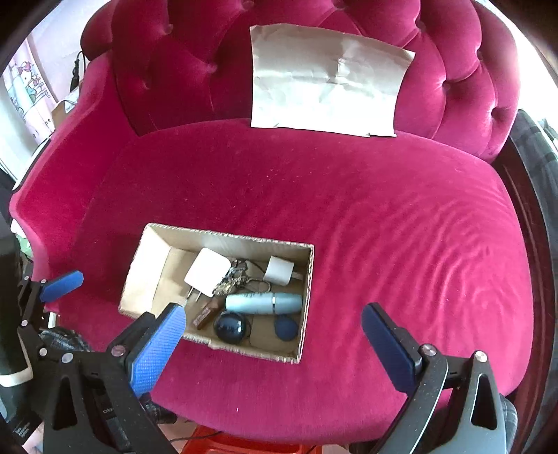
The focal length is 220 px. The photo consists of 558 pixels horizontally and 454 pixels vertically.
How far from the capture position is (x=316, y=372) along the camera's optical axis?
0.225 metres

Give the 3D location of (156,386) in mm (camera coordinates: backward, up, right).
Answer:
(-223, -206, -170)

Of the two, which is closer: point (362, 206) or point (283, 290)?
point (283, 290)

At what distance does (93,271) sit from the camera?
29.2cm

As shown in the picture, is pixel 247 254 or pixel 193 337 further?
pixel 247 254

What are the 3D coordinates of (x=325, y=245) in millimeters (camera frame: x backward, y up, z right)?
(-288, -5, 68)

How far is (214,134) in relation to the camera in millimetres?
403

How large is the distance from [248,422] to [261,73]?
583 millimetres

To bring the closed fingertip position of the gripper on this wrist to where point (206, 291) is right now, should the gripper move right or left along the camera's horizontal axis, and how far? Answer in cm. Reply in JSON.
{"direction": "left", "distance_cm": 8.4}

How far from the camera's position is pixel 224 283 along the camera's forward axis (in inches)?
9.89

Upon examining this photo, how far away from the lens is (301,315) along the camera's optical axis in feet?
0.704

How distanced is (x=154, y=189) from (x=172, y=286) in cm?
19.9

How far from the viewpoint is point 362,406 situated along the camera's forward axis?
20.1 cm

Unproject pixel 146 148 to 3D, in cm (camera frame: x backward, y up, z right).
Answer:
(-41.8, 22.5, -31.1)

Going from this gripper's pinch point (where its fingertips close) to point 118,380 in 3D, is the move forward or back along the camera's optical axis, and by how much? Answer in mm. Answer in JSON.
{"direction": "back", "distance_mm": 82}

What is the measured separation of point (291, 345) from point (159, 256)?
0.696 feet

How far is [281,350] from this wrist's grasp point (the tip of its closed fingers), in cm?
13.7

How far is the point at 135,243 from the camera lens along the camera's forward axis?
0.309 m

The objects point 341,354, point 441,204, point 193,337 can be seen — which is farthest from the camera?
point 441,204

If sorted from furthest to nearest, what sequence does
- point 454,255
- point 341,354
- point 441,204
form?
point 441,204, point 454,255, point 341,354

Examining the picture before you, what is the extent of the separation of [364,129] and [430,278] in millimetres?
310

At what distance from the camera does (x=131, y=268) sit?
217 mm

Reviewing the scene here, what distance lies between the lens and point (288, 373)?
0.227 metres

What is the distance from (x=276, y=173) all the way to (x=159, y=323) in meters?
0.302

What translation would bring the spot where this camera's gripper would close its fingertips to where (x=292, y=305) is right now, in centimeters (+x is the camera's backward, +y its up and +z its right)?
(-10.4, -3.4, 1.8)

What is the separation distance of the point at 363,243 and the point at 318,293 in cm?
9.5
